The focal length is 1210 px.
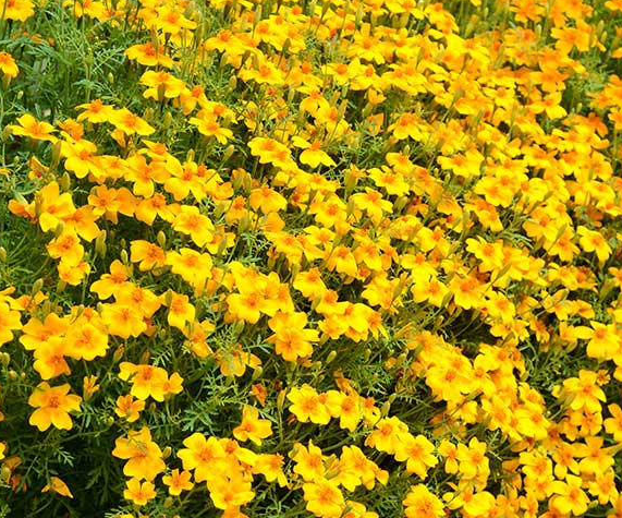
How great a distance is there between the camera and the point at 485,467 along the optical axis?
9.11 feet

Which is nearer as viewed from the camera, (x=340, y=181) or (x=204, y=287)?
(x=204, y=287)

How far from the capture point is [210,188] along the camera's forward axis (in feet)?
9.03

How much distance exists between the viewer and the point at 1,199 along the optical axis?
266 centimetres

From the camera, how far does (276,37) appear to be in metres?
3.15

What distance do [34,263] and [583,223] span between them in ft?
5.52

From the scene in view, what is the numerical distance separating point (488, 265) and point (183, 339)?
2.84ft

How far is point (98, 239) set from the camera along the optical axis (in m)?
2.47

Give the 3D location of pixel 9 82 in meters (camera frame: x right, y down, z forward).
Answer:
(-0.69, -0.40, 2.75)

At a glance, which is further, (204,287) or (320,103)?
(320,103)

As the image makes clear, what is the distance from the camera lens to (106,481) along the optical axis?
2480mm

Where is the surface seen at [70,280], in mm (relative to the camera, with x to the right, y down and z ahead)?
(-480, 43, 2398)

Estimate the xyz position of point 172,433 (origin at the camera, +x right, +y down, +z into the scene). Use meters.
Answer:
(-0.29, 0.37, 2.55)

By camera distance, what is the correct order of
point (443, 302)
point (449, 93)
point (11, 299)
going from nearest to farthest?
point (11, 299)
point (443, 302)
point (449, 93)

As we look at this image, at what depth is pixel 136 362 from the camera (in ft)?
8.36

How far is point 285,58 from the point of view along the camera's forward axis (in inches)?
129

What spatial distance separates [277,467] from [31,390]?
1.72ft

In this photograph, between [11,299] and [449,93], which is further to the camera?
[449,93]

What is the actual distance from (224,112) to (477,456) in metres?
0.99

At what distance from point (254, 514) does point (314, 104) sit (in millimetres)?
1081

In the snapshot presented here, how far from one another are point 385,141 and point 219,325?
34.4 inches

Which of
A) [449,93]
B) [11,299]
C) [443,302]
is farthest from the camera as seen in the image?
[449,93]

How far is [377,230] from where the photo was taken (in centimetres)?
296
